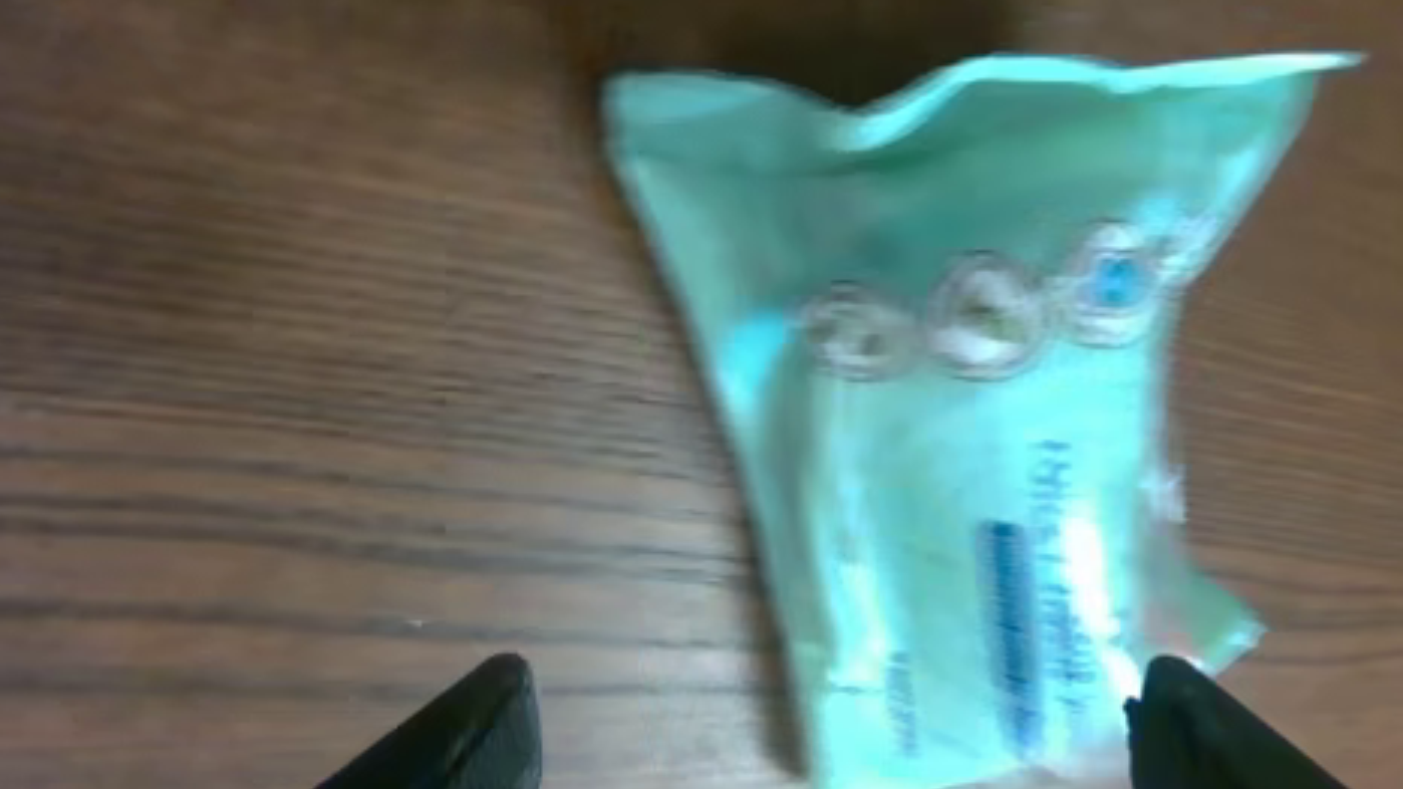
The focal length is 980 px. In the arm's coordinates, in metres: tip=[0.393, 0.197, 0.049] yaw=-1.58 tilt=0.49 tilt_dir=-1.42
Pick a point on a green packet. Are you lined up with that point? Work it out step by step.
Green packet: at (934, 248)
Going straight down, the gripper lands at: (644, 474)
Offset right in the picture ~ 0.031 m
Offset up in the picture ~ 0.036 m
Picture right, in the arm's axes = (cos(yaw), sin(yaw)) = (cos(-1.58), sin(-1.58)) = (-0.009, -1.000)
Picture up, in the arm's axes = (-sin(yaw), cos(yaw)) = (1.000, -0.009)
Move = offset right * picture right + offset up * picture up = 0.031 * (-0.009, -1.000) + 0.036 * (1.000, -0.009) = (0.036, -0.031) m
New position = tip + move = (0.393, 0.197) + (0.036, -0.031) = (0.429, 0.166) m
Length of the move = sqrt(0.036**2 + (-0.031)**2) = 0.048 m
Lined up (within 0.02 m)? 0.048 >= 0.02, so no
